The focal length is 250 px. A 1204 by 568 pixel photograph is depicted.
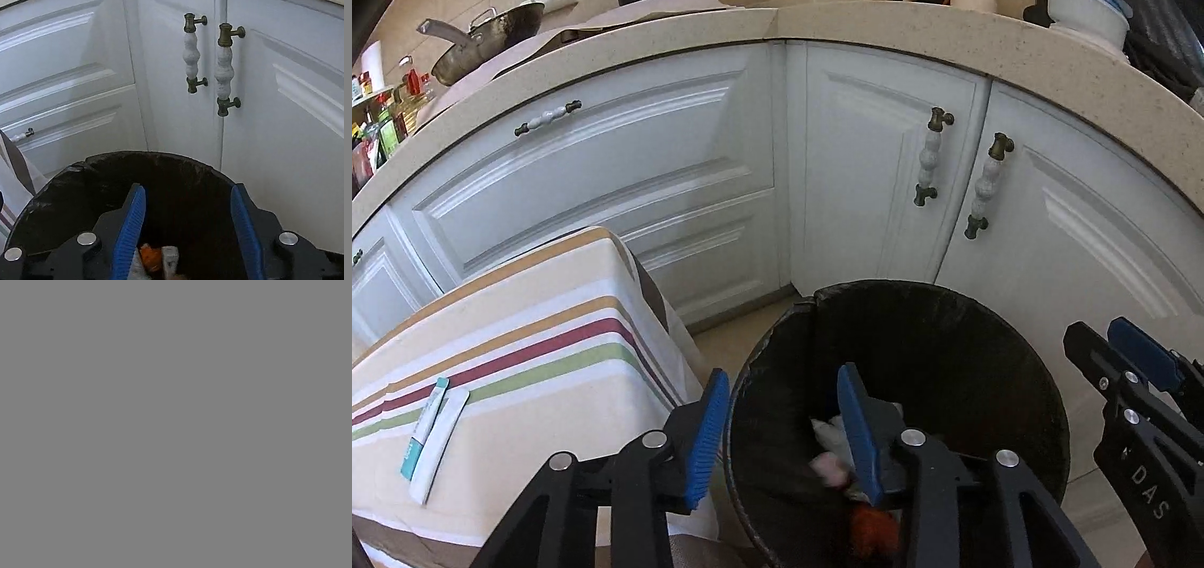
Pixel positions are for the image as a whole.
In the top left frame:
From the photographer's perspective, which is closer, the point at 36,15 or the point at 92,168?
the point at 92,168

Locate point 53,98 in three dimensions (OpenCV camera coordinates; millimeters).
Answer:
(-333, -112, 647)

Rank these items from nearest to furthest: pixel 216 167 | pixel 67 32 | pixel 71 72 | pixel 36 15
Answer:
pixel 216 167 → pixel 36 15 → pixel 67 32 → pixel 71 72

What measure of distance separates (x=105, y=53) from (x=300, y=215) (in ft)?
1.944

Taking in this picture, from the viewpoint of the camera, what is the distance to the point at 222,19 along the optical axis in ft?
0.902

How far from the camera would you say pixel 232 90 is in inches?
12.31

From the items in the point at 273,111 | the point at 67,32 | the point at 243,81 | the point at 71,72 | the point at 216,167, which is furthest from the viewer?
the point at 71,72

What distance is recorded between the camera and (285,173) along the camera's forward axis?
26.5 centimetres

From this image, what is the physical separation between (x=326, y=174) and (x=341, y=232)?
64mm

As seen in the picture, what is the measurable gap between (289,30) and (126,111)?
2.064 feet

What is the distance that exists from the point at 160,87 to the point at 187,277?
432 millimetres

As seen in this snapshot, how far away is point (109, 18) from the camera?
58.0cm

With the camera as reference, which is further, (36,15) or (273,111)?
(36,15)

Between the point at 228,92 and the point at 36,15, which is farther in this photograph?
the point at 36,15

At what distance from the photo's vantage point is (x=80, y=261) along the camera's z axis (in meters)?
0.068

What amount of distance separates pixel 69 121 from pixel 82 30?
273 mm

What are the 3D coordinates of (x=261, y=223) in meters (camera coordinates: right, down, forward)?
(0.033, 0.031, 0.087)

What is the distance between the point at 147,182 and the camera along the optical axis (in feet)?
1.035

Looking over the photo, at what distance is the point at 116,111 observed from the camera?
29.77 inches

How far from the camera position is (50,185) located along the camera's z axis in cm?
27.3

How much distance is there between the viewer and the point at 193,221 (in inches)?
12.42

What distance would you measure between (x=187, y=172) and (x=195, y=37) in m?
0.172

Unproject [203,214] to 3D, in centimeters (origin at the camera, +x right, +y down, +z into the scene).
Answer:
(3.7, 9.0, 29.7)
